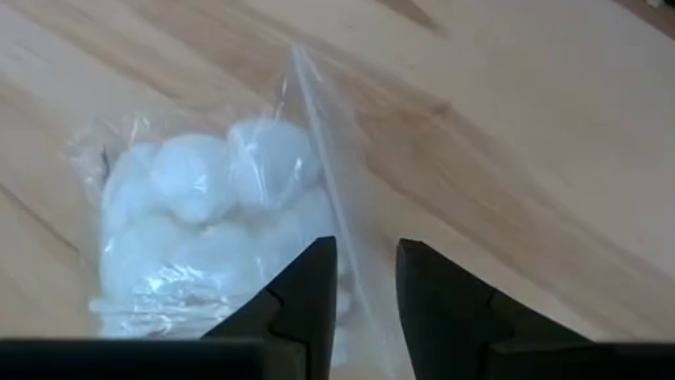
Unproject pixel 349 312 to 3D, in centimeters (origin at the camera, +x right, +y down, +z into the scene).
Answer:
(0.4, 4.0, 14.2)

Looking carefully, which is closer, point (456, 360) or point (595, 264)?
point (456, 360)

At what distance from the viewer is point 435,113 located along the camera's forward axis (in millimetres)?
138

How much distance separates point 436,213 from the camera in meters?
0.140

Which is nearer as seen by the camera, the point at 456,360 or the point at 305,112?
the point at 456,360

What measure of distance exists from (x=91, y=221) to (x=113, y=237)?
0.014 meters

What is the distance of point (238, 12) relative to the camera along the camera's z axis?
0.139m

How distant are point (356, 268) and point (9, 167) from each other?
124 mm

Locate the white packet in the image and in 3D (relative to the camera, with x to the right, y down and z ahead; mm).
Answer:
[214,237], at (-39, 15, 135)

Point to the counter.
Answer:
(536, 166)

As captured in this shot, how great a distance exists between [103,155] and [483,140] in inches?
5.01

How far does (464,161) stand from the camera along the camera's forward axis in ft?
0.456

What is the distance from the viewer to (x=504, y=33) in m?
0.137

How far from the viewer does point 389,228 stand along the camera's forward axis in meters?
0.141

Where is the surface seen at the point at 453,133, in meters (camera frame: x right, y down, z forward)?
(0.037, -0.018, 0.139)

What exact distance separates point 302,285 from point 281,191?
0.208ft

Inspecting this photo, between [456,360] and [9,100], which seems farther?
[9,100]

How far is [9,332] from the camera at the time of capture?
0.146 meters

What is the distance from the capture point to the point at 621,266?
139 millimetres
